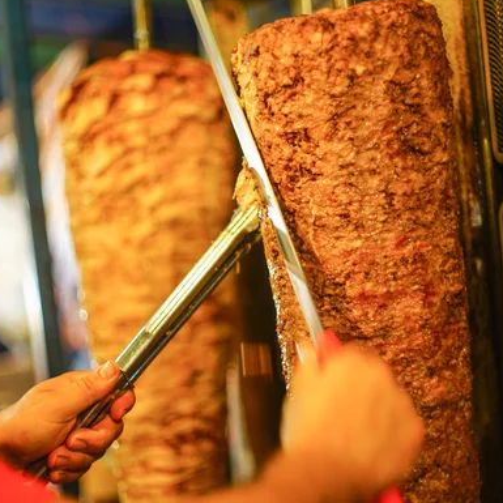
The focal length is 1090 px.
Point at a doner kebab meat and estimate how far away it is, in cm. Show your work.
Pixel: (150, 247)
Opposite edges: (131, 51), (178, 494)
Size in pixels = sqrt((178 - 131)^2 + (494 - 51)^2) = 445 px
True size ≈ 56.3 cm
Depth = focal length * true size / size in pixels = 1090 * 56.3 / 445 = 137.9 cm
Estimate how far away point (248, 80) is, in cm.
99.5
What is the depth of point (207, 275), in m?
1.03
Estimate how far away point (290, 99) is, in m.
0.96
